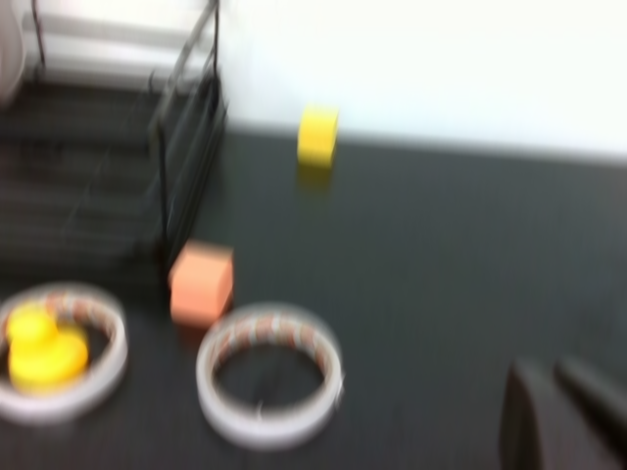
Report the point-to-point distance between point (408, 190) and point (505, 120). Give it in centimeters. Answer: roughly 17.3 cm
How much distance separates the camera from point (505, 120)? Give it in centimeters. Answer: roughly 69.5 cm
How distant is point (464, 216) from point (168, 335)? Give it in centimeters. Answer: roughly 31.2 cm
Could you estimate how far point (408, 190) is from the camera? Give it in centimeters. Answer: roughly 61.5 cm
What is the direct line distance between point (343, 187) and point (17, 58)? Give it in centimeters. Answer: roughly 33.9 cm
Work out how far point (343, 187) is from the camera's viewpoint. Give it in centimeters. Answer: roughly 60.9 cm
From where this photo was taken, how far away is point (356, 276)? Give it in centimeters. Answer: roughly 51.2 cm
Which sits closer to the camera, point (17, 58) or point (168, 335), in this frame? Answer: point (168, 335)
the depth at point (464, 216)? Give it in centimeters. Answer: roughly 59.0 cm
